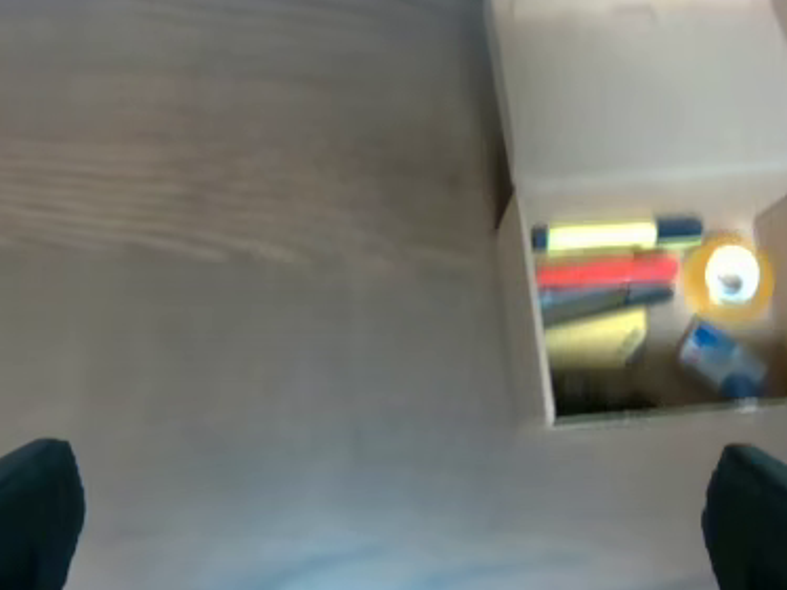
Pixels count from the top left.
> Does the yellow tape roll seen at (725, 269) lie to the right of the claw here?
yes
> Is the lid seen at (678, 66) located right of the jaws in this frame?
yes
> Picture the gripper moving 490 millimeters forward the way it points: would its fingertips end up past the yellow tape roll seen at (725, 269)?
yes
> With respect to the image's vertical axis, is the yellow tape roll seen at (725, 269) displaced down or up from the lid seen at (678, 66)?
down
